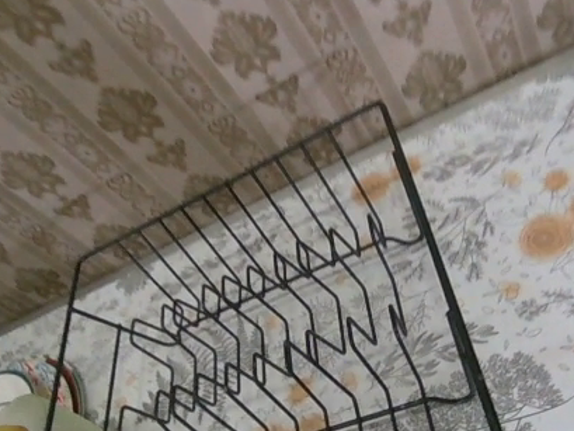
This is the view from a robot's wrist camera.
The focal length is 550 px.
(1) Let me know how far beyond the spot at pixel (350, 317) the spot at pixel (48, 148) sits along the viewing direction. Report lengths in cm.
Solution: 11.4 centimetres
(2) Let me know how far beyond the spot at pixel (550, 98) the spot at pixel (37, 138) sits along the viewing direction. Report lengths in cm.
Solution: 7.8 centimetres
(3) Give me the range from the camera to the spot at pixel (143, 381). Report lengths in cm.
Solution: 56.2 centimetres
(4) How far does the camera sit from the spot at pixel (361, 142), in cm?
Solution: 61.4 centimetres
